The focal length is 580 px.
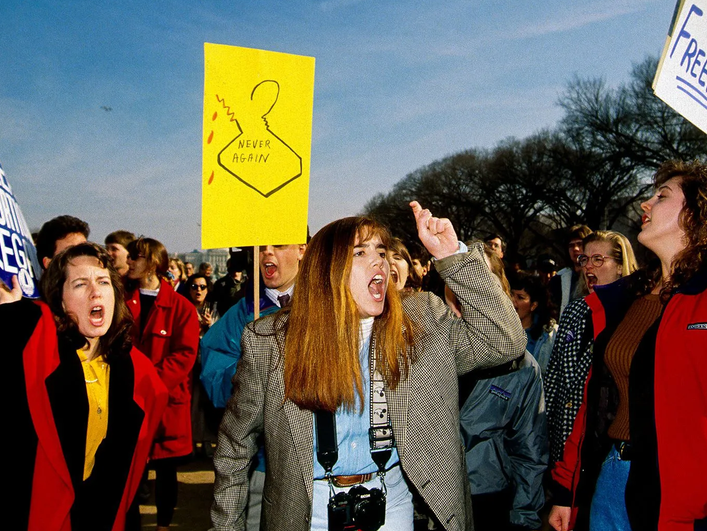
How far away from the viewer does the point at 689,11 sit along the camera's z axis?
2038 mm

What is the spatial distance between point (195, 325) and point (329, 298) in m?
2.47

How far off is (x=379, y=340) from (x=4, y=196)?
2.19 meters

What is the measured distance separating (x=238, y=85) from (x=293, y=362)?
5.86ft

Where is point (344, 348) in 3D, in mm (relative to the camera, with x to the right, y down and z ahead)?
(-35, 315, 2206)

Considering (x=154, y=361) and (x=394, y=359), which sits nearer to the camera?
(x=394, y=359)

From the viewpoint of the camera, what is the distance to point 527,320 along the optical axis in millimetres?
4546

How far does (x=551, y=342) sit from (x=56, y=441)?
371 centimetres

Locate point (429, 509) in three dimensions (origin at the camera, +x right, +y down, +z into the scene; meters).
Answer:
(0.28, 0.91, 2.16)

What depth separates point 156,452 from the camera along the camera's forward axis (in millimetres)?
4036

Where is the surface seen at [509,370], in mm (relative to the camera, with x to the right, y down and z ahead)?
(722, 486, 2701)

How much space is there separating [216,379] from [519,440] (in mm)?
1539

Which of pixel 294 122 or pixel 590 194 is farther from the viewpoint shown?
pixel 590 194

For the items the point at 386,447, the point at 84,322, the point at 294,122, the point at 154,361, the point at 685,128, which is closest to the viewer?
the point at 386,447

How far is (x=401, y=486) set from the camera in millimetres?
2223

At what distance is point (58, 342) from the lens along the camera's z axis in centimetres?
244

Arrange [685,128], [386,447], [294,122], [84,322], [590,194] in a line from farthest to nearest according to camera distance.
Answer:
[590,194] → [685,128] → [294,122] → [84,322] → [386,447]

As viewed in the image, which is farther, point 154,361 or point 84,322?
point 154,361

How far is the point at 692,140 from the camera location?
26672 mm

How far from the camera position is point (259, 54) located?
10.9ft

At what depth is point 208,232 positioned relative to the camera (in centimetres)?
315

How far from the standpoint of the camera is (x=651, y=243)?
7.23 ft

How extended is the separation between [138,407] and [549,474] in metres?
1.93
